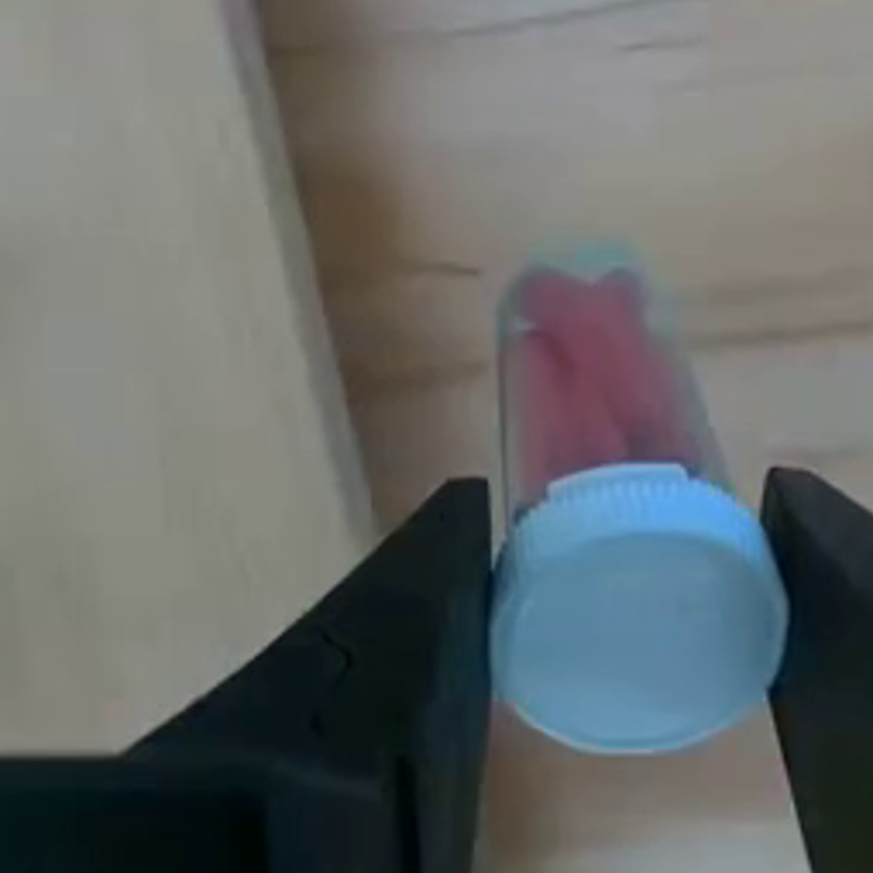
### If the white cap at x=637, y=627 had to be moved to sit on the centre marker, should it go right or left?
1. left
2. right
1

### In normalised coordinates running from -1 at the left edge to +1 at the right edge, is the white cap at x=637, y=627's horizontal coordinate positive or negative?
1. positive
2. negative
1

